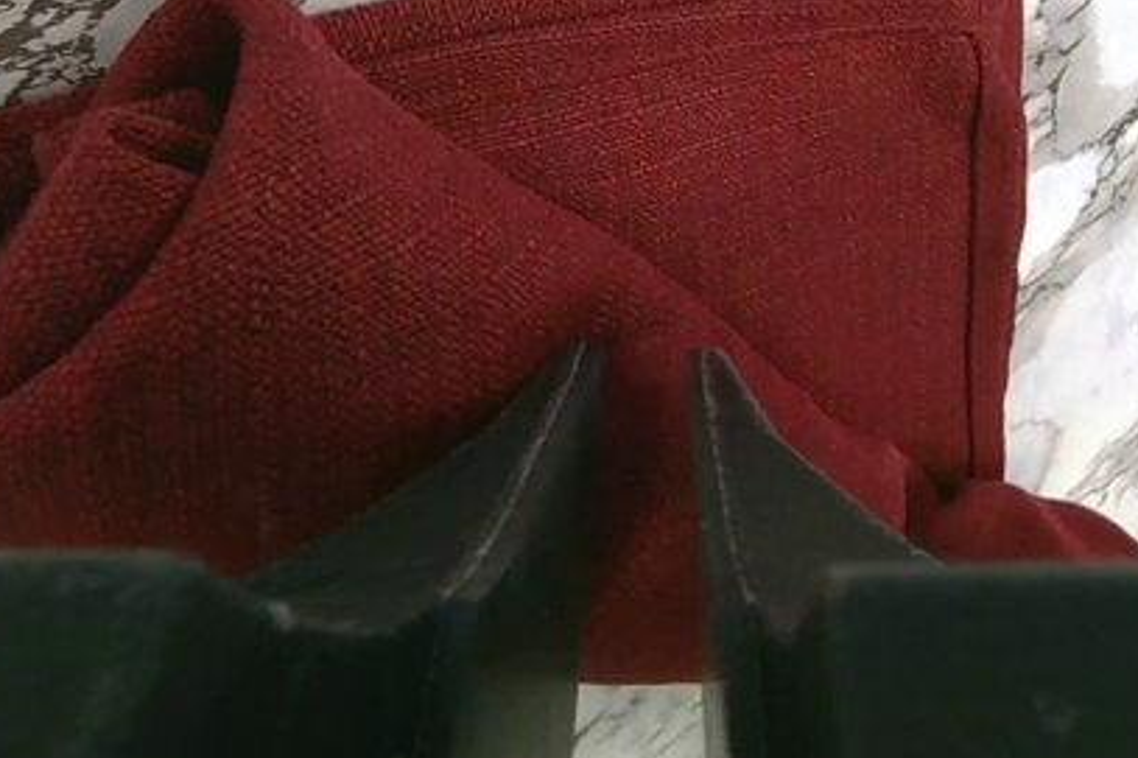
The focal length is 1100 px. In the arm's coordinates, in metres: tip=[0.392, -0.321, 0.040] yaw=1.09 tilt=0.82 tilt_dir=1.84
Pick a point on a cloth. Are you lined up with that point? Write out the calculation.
Cloth: pixel (185, 303)
Where the gripper would land if it went straight down: (632, 367)
Offset right in the picture ~ -0.056 m
Offset up in the picture ~ 0.025 m
Picture right, in the arm's axes = (cos(yaw), sin(yaw)) = (cos(1.09), sin(1.09)) = (0.462, 0.887)
Picture up, in the arm's axes = (-sin(yaw), cos(yaw)) = (-0.887, 0.462)
Move = offset right * picture right + offset up * picture up = -0.056 * (0.462, 0.887) + 0.025 * (-0.887, 0.462) = (-0.048, -0.038) m
Target = tip + move = (0.392, -0.321) + (-0.048, -0.038) = (0.344, -0.359) m
Distance to move = sqrt((-0.048)**2 + (-0.038)**2) = 0.061 m
Lined up (within 0.02 m)? 0.061 >= 0.02, so no
